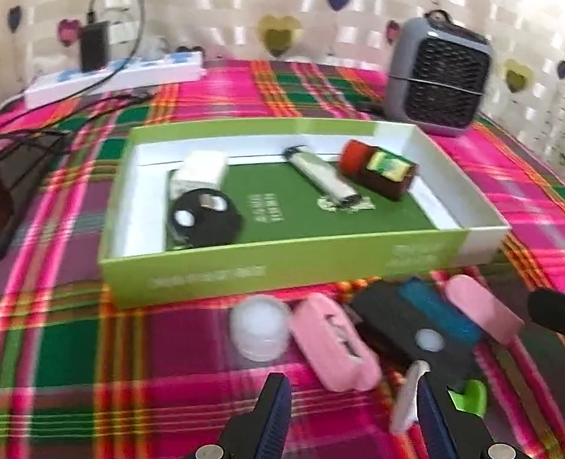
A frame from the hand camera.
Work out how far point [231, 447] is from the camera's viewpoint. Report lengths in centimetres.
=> Approximately 7.6 cm.
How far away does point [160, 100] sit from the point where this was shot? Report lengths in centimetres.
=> Approximately 40.0 cm.
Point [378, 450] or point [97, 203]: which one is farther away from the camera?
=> Point [97, 203].
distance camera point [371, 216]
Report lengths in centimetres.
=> Approximately 25.4 cm.
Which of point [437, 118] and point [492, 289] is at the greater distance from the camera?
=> Point [437, 118].
